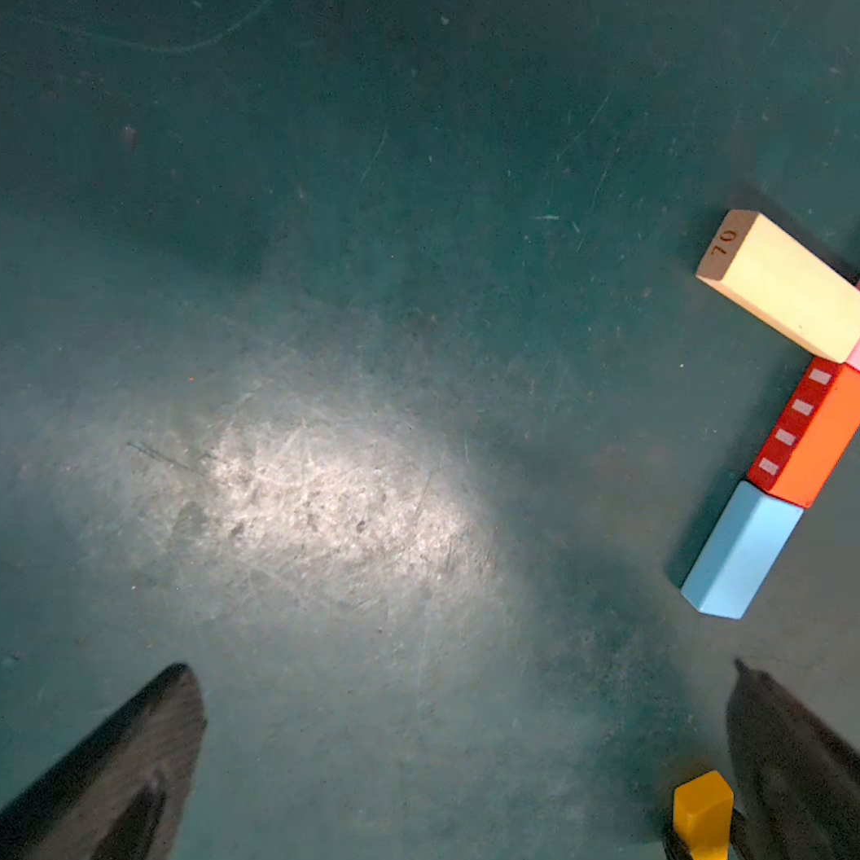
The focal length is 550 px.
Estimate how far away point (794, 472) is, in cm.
22.4
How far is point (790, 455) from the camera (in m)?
0.22
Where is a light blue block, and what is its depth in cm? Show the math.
Position in the image: (755, 526)
Edge pixels: (706, 612), (771, 497)
Size in pixels = √((771 − 706)² + (612 − 497)²) = 132 px
Physical size ≈ 5.4 cm
Distance = focal length × physical size ÷ size in pixels = 550 × 5.4 ÷ 132 = 22.5 cm
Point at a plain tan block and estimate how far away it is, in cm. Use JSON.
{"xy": [760, 269], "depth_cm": 18.7}
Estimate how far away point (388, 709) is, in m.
0.22
